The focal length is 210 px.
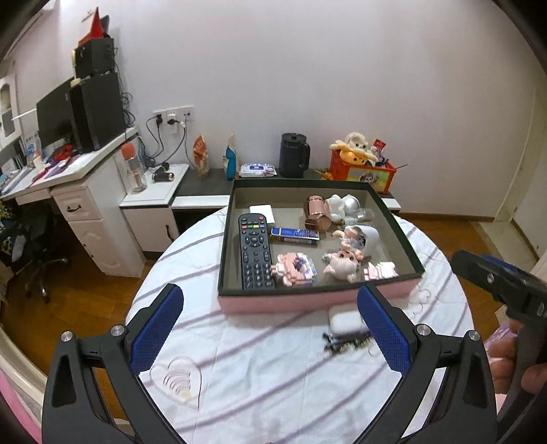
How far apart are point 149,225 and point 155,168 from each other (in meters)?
0.37

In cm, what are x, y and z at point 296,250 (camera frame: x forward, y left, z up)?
(33.1, -4.4, -4.2)

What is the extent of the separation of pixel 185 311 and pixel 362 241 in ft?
0.88

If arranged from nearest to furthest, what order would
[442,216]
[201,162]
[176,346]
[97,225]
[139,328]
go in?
[139,328]
[176,346]
[97,225]
[201,162]
[442,216]

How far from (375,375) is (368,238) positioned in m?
0.20

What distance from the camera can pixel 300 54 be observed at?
30.79 inches

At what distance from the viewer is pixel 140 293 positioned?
0.26 metres

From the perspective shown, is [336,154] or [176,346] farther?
[336,154]

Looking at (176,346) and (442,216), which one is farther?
(442,216)

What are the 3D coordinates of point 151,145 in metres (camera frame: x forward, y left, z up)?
(1.050, 0.692, 0.468)

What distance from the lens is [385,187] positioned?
40.51 inches

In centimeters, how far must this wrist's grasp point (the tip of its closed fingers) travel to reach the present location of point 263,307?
12.8

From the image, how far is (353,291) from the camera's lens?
0.23 metres

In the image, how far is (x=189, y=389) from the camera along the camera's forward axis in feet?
0.56

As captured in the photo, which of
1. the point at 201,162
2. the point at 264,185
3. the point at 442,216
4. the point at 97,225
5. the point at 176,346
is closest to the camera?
the point at 176,346

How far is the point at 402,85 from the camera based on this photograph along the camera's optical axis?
0.84 m

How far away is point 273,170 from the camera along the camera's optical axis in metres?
1.13

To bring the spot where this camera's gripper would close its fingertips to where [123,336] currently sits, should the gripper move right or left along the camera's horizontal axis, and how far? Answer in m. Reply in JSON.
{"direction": "left", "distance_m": 0.056}

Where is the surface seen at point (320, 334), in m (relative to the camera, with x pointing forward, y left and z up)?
(0.233, -0.065, -0.137)

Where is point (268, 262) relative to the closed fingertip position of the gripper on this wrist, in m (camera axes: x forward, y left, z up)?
(0.156, 0.000, -0.017)

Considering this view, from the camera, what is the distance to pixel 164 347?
0.20 metres

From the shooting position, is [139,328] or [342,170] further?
[342,170]

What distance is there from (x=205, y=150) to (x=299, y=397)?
1134mm

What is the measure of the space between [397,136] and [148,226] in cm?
154.6

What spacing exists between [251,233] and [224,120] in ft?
3.03

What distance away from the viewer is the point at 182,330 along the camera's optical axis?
0.23 meters

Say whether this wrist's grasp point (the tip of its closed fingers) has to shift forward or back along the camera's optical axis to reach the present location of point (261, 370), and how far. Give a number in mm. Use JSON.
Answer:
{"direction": "forward", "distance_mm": 66}
